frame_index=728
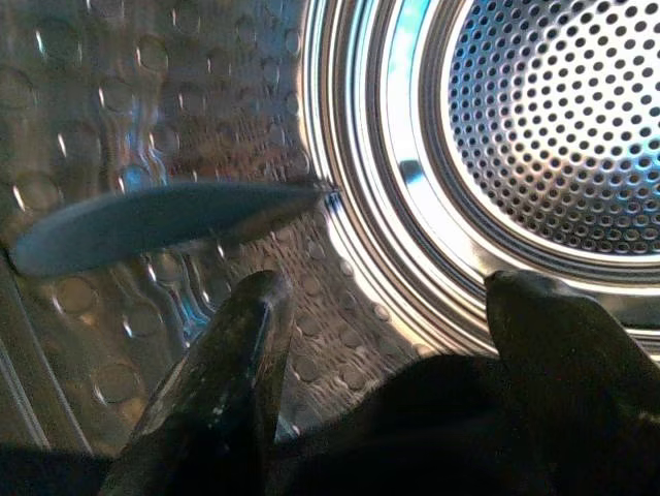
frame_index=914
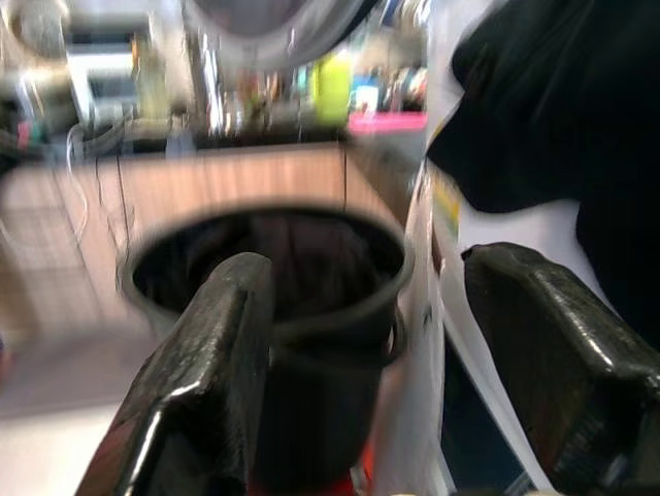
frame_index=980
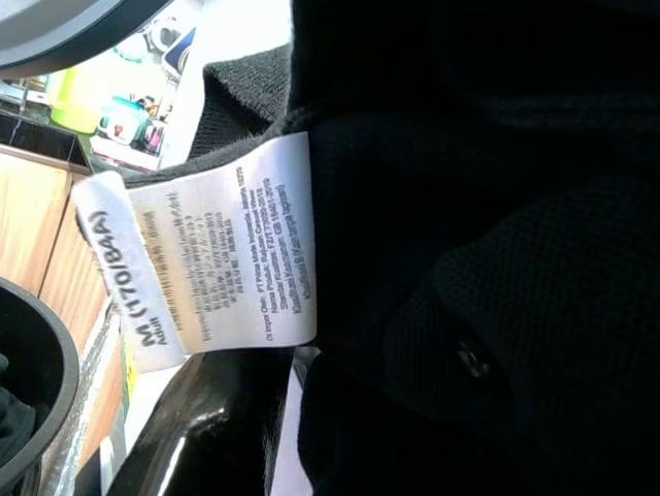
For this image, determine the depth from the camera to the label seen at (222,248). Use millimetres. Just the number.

62

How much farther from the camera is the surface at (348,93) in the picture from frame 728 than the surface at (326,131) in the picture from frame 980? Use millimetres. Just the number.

399

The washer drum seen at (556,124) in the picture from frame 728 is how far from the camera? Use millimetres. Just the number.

408

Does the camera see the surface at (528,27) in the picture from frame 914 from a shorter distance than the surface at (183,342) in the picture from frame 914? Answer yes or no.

no

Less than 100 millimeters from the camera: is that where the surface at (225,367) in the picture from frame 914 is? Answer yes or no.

yes

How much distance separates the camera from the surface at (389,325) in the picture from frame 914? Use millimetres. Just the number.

392

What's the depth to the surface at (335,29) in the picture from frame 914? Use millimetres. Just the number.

373

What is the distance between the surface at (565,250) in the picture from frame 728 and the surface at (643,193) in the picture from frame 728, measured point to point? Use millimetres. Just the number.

85

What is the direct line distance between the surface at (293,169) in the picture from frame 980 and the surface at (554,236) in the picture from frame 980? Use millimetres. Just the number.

36

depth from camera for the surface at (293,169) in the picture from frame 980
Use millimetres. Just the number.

61

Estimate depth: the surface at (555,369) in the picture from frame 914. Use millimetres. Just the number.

67

